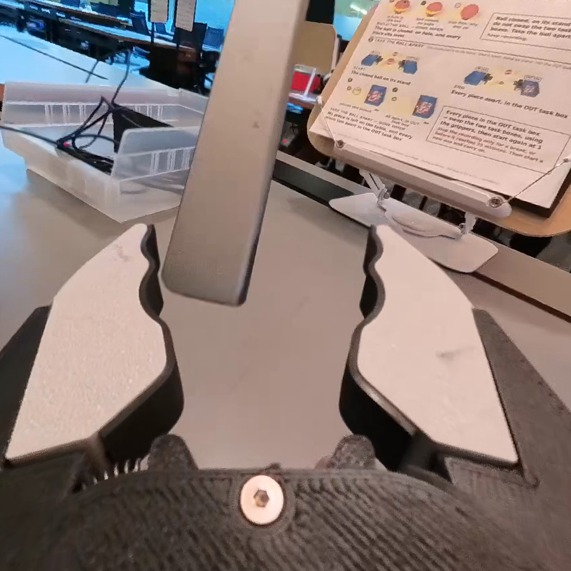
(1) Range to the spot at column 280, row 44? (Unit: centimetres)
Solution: The z-distance from the camera to the spot at column 280, row 44 is 13.0 centimetres.
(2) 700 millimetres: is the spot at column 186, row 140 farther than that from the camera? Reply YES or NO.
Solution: NO
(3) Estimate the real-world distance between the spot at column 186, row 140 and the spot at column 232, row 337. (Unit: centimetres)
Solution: The real-world distance between the spot at column 186, row 140 and the spot at column 232, row 337 is approximately 23.6 centimetres.
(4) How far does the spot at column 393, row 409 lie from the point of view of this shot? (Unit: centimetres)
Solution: In camera coordinates, the spot at column 393, row 409 has a depth of 7.0 centimetres.
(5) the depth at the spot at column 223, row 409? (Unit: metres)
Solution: Along the camera's viewing axis, the spot at column 223, row 409 is 0.226 metres out.
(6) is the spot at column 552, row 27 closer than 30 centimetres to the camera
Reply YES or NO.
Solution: NO
